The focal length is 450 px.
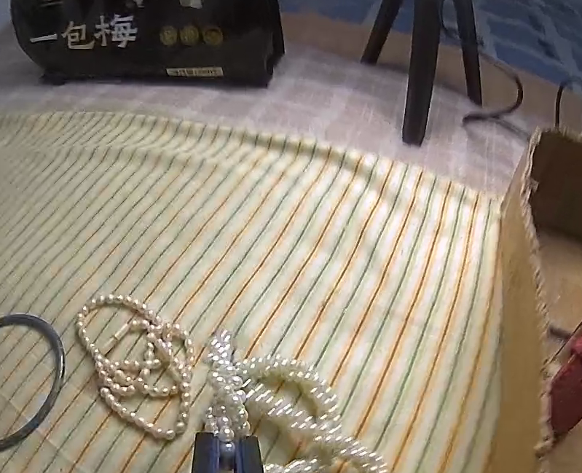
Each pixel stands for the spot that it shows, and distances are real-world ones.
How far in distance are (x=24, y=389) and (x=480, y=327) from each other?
0.211 metres

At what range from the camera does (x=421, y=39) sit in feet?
0.947

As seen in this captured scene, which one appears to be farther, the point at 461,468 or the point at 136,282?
the point at 136,282

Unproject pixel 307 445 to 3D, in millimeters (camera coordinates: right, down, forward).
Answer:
(8, 77, 154)

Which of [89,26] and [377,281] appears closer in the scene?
[377,281]

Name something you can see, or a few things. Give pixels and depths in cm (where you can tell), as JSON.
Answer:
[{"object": "twisted pearl necklace", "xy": [308, 413]}, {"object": "striped cloth", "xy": [214, 229], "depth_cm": 23.1}]

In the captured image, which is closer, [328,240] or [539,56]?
[328,240]

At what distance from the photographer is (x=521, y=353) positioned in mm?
144

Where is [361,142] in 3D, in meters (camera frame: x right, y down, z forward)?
(0.048, -0.063, 0.293)

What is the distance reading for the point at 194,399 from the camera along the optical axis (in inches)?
6.49

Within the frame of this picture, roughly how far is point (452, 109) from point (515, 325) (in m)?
0.233

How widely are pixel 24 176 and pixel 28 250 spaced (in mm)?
74

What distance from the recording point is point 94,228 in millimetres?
233

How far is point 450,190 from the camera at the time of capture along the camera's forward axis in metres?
0.263

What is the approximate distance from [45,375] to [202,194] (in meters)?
0.129

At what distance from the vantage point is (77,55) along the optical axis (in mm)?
347

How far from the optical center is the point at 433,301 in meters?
0.204

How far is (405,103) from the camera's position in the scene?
343mm
